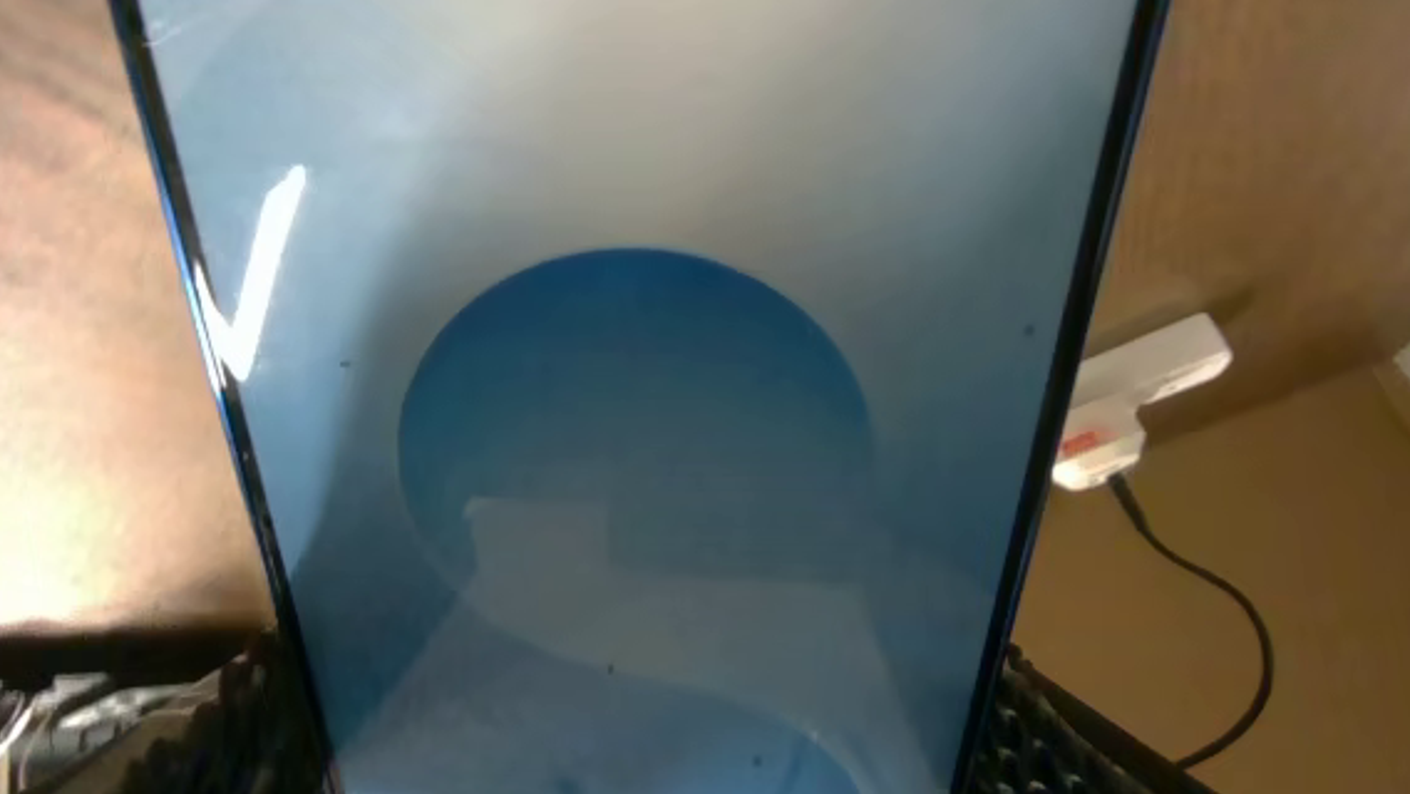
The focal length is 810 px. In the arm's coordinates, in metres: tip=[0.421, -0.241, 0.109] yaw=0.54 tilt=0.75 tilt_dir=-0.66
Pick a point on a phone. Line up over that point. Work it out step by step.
Phone: pixel (639, 219)
Where the gripper would land: (651, 688)
Error right in the picture ≈ 0.009 m
Error up in the picture ≈ 0.047 m
Picture right, in the arm's axes = (cos(yaw), sin(yaw)) = (cos(0.54), sin(0.54)) = (0.858, 0.514)
Picture up, in the arm's axes = (-sin(yaw), cos(yaw)) = (-0.514, 0.858)
Move = error right × picture right + error up × picture up = 0.009 × (0.858, 0.514) + 0.047 × (-0.514, 0.858) = (-0.016, 0.045) m
Goal = tip + move = (0.421, -0.241) + (-0.016, 0.045) = (0.405, -0.196) m
Length of the move = √((-0.016)² + 0.045²) = 0.048 m
Lined up before moving (within 0.02 m)? 0.048 ≥ 0.02, so no
